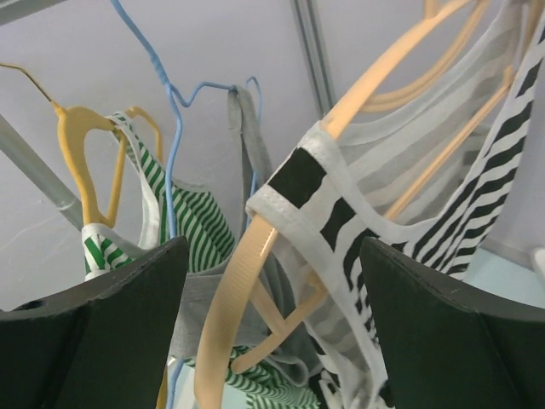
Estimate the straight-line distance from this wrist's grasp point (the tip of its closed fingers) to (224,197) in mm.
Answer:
486

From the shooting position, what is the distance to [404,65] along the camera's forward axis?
50.2cm

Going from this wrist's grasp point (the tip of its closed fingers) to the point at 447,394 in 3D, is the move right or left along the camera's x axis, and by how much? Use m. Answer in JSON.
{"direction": "right", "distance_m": 0.042}

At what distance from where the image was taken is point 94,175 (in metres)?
0.465

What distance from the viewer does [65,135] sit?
0.813 feet

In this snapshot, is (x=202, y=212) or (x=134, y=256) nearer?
(x=134, y=256)

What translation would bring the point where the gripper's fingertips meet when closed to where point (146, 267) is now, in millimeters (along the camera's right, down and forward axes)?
(-40, 3, -44)

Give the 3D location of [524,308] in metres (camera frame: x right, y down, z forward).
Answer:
(0.055, 0.023, 0.073)

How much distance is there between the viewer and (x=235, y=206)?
25.65 inches

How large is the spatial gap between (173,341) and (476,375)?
0.577ft

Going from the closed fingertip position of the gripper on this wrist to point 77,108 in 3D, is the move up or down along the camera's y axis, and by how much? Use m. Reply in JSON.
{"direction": "up", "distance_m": 0.100}

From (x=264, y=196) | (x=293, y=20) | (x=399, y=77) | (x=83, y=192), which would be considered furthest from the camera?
(x=293, y=20)

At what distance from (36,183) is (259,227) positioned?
285 millimetres

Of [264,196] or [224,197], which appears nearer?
[264,196]

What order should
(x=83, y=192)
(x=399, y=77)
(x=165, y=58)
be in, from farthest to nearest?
(x=399, y=77) > (x=165, y=58) > (x=83, y=192)

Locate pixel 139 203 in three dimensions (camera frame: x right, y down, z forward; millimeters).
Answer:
(-216, -5, 523)

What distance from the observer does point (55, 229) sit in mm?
462

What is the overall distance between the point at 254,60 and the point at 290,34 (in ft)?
0.292

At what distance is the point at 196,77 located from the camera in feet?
1.661

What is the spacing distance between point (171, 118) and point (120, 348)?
1.524ft

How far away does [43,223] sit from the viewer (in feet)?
1.476

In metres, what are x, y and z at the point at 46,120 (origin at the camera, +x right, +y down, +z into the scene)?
(-0.283, -0.106, 0.406)

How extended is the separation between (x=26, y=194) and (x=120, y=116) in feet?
0.616

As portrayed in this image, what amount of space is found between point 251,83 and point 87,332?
0.557m

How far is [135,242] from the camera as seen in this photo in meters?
0.546

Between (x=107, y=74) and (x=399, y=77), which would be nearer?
(x=107, y=74)

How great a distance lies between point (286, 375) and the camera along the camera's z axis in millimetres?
373
